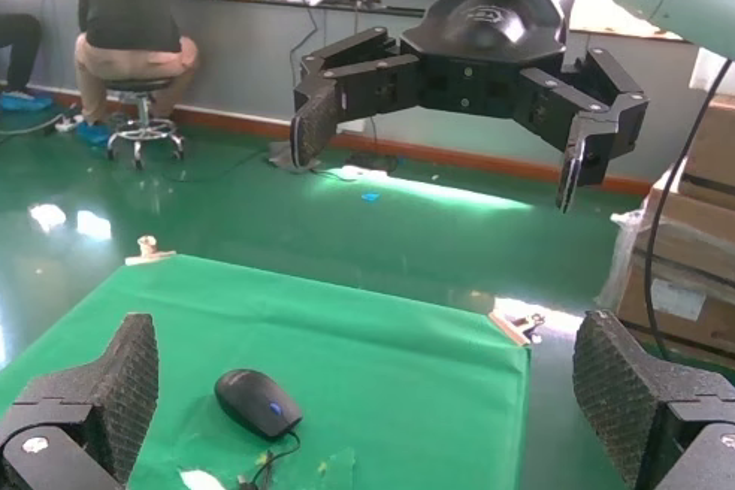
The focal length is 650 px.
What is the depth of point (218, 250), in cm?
222.8
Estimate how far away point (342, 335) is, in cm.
80.8
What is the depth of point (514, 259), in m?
2.28
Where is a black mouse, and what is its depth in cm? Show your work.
Location: (256, 402)
Edges: (222, 375), (293, 430)
Apparent span = sqrt((293 - 222)**2 + (430 - 375)**2) = 90 px
Physical span ~ 9.8 cm
Distance from the camera = focal length * physical span / apparent span = 650 * 9.8 / 90 = 70.8 cm
